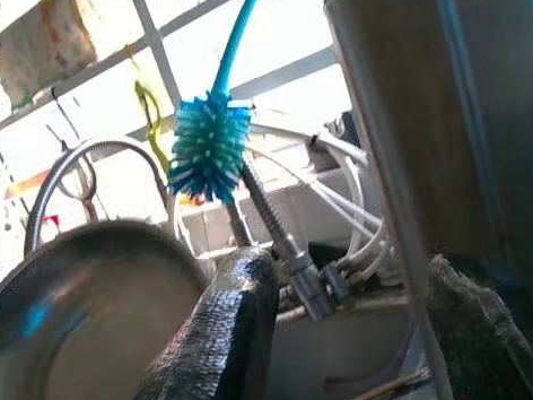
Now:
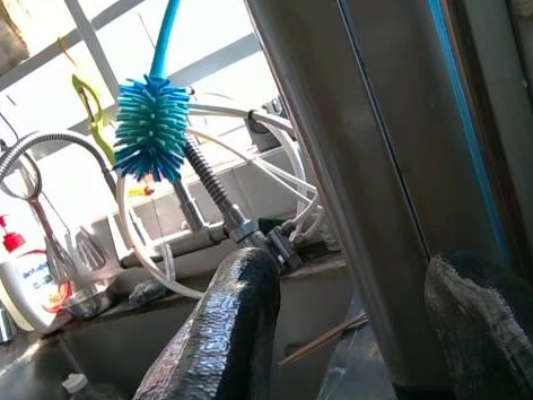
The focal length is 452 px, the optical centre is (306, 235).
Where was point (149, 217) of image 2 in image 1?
[197, 229]
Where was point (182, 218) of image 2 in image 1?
[230, 234]
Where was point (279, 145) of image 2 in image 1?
[337, 166]
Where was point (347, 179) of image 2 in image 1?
[432, 240]
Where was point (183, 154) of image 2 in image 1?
[239, 175]
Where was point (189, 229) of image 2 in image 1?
[236, 247]
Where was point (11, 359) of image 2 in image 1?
hidden
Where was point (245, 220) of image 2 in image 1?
[299, 253]
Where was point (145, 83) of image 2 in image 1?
[206, 99]
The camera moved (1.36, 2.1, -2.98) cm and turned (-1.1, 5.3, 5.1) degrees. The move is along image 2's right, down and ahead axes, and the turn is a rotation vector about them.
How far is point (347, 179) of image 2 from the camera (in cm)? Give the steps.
Same point in image 1: (432, 240)
Lens distortion: small
Corrected for the turn = (432, 240) rotated by (1.1, -5.3, -5.1) degrees = (388, 222)
Shift in y = 222 - 179 = 43 px
Pixels from centre = 222 - 235 = -13 px
Depth = (focal length · move down - pixels from centre · move ahead) / shift = (452 · 2.1 - (-13) · (-2.98)) / 43 = (949.2 - 38.74) / 43 = 910.46 / 43 = 21.2 cm
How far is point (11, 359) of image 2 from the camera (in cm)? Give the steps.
Same point in image 1: hidden, so can't triangulate
Depth ≈ 64.7 cm
